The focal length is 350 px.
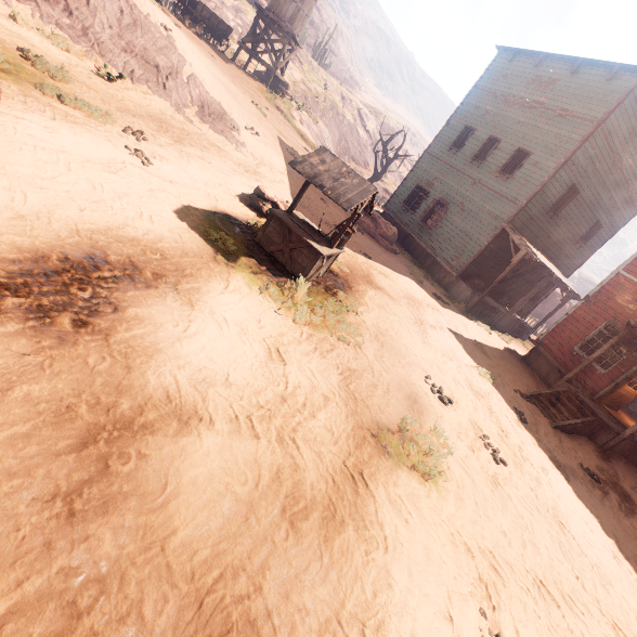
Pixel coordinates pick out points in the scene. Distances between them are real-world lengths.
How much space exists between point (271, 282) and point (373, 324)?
2542 millimetres

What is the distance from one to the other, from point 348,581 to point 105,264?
13.7ft

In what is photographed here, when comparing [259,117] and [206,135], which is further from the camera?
[259,117]

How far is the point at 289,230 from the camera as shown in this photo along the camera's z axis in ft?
23.4

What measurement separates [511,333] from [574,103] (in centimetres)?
1085

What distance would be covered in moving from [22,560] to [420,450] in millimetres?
4319

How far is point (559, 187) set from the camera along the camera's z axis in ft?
49.6

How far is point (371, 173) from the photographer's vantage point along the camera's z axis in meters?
39.8

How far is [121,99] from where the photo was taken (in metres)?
9.81

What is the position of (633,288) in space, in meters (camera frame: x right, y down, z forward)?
(11.58, -1.10, 12.42)

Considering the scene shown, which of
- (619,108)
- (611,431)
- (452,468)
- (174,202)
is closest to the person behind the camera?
(452,468)

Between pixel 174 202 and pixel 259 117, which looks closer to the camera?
pixel 174 202

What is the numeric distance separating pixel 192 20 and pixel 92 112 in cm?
1821

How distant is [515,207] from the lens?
1537cm

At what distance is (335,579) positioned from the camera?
9.37ft

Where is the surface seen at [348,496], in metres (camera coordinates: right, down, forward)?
(0.31, 1.81, 3.58)

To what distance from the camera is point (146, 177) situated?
22.4ft

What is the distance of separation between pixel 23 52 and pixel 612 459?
60.3 feet

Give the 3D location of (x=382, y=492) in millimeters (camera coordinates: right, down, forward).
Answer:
(718, 1920, 3876)

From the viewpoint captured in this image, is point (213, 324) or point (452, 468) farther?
point (452, 468)

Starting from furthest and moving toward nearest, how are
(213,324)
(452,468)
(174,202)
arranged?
(174,202) > (452,468) > (213,324)

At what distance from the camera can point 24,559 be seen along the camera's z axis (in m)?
2.02

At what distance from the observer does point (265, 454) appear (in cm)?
342
